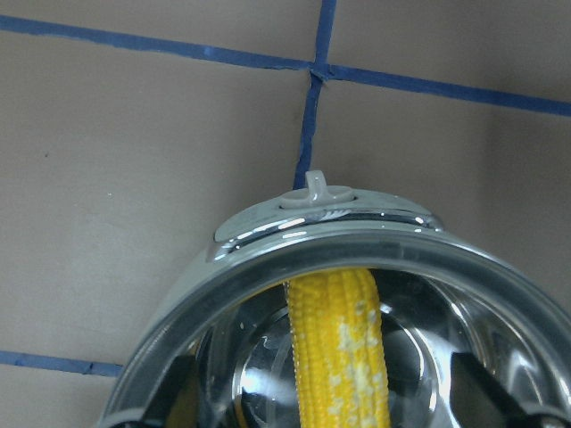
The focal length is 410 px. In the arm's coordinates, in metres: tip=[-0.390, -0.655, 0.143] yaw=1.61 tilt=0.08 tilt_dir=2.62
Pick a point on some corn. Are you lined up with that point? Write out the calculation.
Corn: at (342, 383)
Where the gripper would land: (308, 319)
Offset right in the picture: about 0.017 m
Offset up in the picture: about -0.034 m
Picture right, in the arm's axes = (cos(yaw), sin(yaw)) = (cos(1.61), sin(1.61)) = (-0.039, 0.999)
Picture up, in the arm's axes = (-sin(yaw), cos(yaw)) = (-0.999, -0.039)
Move = offset right * picture right + offset up * picture up = 0.017 * (-0.039, 0.999) + (-0.034) * (-0.999, -0.039) = (0.033, 0.018) m
Goal = tip + move = (-0.390, -0.655) + (0.033, 0.018) = (-0.357, -0.637) m
Distance to move = sqrt(0.033^2 + 0.018^2) = 0.038 m
Lined up (within 0.02 m)? 0.038 >= 0.02, so no
